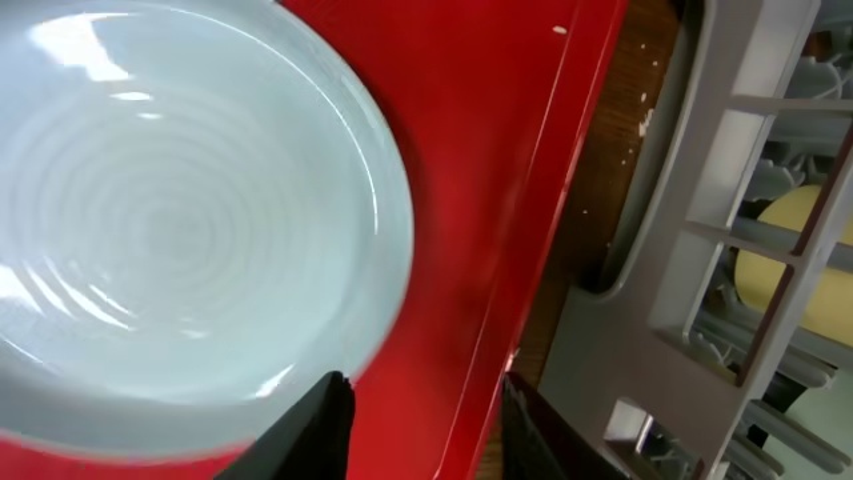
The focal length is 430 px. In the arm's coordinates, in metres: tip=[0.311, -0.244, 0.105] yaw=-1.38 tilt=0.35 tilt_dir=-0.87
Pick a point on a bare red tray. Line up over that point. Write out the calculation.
Bare red tray: at (481, 68)
Going straight down, the gripper lands at: (350, 246)
Gap right in the picture ≈ 0.062 m
Gap up in the picture ≈ 0.079 m
Picture right, in the arm's axes = (cos(yaw), sin(yaw)) = (cos(-1.38), sin(-1.38)) = (0.190, -0.982)
Picture up, in the arm's axes = (-sin(yaw), cos(yaw)) = (0.982, 0.190)
Move = gap right * picture right + gap up * picture up = 0.062 * (0.190, -0.982) + 0.079 * (0.982, 0.190) = (0.089, -0.046) m
Goal = tip + move = (0.311, -0.244) + (0.089, -0.046) = (0.400, -0.290) m
Length of the move = sqrt(0.089^2 + (-0.046)^2) = 0.100 m
Already lined up (within 0.02 m)? 0.100 >= 0.02, so no
